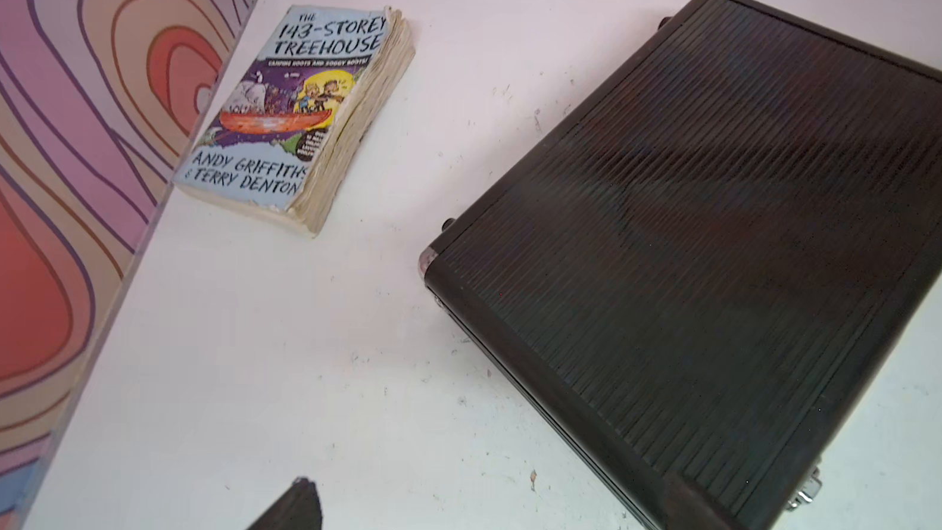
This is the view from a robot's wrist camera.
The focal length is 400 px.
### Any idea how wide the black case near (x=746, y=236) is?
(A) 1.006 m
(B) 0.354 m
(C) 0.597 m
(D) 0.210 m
D

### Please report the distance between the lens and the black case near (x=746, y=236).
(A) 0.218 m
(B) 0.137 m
A

